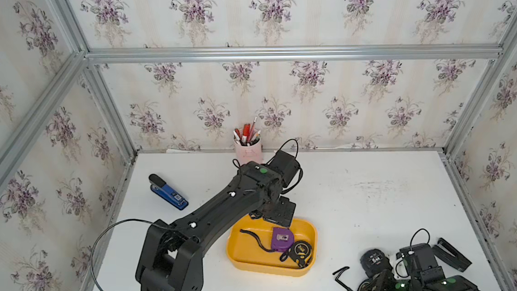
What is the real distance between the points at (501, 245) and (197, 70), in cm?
107.7
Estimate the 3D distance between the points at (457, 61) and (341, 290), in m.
0.767
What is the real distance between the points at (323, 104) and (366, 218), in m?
0.405
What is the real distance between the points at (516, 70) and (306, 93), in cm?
60.1
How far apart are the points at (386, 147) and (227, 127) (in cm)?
59.7
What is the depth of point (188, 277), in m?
0.495
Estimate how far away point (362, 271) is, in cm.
93.2
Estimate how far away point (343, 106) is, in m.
1.143
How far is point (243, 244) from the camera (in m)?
0.980
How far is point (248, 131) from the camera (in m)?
1.142
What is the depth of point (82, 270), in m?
0.972
